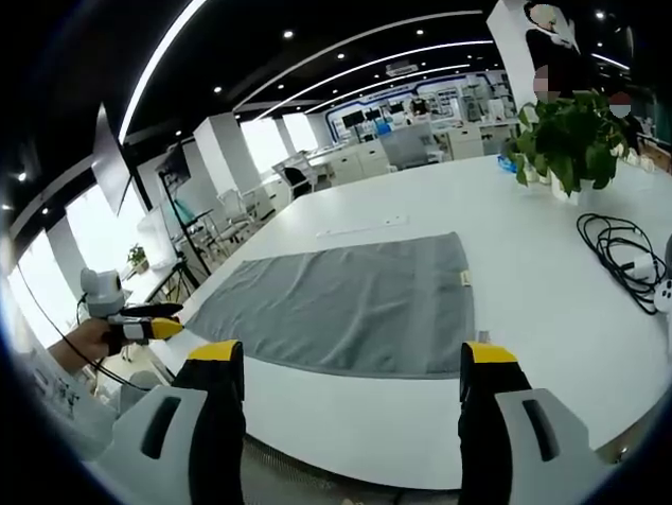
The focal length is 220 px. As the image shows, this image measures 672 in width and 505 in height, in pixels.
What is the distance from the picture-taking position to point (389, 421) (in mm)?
199

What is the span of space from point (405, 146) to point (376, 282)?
7.452 feet

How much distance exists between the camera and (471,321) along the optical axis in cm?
26.5

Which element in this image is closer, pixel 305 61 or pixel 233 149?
pixel 305 61

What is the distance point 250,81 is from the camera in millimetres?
3122

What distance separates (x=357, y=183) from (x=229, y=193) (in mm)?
2943

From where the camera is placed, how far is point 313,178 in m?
2.82

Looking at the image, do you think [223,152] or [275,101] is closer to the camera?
[223,152]

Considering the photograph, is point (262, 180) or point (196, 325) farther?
point (262, 180)

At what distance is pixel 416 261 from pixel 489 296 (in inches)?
6.77

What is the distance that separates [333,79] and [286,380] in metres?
6.29

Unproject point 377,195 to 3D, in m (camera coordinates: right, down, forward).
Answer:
(0.164, -0.223, 0.854)

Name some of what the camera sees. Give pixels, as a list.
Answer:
- coiled black cable [621,253]

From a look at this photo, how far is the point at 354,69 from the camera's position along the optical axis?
12.985ft

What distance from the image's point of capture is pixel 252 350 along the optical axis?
1.238ft

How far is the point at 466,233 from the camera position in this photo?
0.44m

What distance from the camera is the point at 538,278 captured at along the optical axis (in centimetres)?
25.3

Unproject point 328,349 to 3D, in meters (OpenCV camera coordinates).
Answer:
(-0.013, 0.151, 0.328)
